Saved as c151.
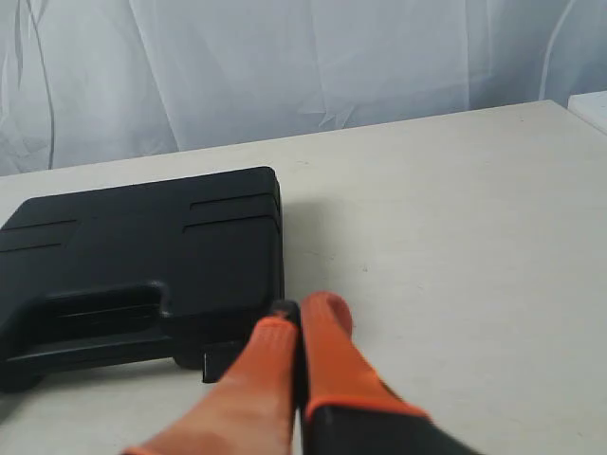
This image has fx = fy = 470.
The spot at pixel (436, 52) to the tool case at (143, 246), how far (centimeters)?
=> 53.6
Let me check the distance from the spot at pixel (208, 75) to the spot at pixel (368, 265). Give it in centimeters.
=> 45.2
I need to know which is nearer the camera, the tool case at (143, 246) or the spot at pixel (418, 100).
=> tool case at (143, 246)
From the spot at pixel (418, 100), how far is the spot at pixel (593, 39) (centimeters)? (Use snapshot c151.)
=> 27.1
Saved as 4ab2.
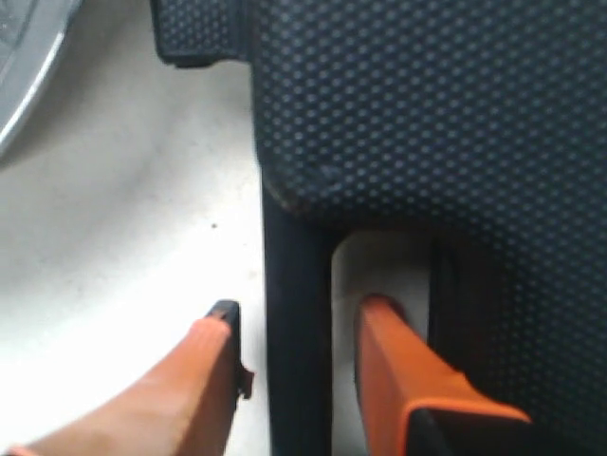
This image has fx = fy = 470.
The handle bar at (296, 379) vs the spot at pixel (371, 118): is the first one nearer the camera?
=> no
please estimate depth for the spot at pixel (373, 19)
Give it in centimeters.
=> 7.6
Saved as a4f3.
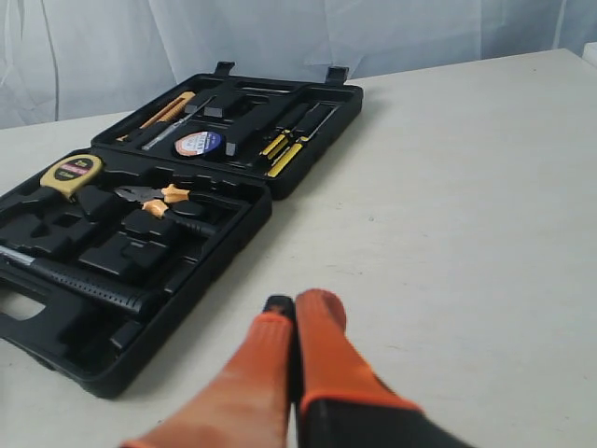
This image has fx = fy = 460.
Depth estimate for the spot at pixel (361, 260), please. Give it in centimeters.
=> 36.8
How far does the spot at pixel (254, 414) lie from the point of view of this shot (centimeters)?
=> 6.7
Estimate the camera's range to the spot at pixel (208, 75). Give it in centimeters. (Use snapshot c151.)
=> 72.9
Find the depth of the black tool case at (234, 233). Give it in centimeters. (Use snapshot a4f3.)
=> 38.3
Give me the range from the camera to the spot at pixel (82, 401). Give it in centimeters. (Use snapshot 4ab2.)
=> 15.0
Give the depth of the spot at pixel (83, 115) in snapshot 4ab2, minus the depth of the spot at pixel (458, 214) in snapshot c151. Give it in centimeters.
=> -33.4
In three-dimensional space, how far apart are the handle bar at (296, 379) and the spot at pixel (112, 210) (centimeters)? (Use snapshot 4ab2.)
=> 7.1
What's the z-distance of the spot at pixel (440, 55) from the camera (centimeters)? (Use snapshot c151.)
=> 71.5
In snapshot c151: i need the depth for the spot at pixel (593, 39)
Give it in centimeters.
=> 71.0
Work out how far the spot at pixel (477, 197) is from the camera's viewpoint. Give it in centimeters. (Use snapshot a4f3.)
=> 40.9
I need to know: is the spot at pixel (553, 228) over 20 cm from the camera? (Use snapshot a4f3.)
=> yes
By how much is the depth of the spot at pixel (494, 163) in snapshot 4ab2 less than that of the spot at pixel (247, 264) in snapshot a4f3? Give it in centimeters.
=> 30.3
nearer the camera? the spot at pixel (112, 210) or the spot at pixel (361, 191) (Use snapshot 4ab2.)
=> spot at pixel (361, 191)
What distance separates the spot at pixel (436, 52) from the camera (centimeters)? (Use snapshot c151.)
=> 71.2
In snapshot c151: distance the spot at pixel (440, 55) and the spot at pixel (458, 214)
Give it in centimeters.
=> 35.1
